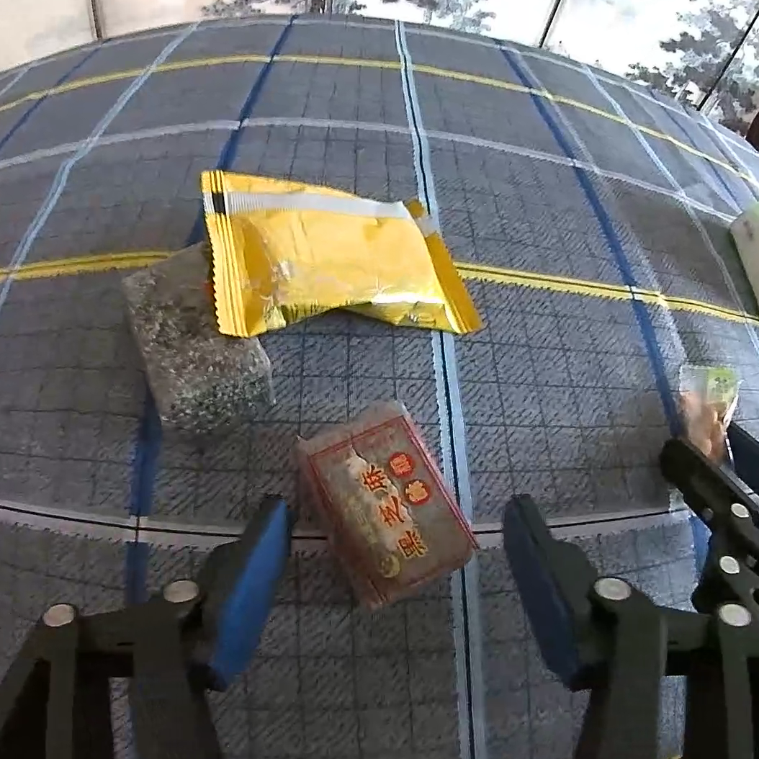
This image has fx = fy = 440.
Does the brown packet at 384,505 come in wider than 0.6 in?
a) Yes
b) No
a) Yes
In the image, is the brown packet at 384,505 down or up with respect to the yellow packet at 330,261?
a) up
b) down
b) down
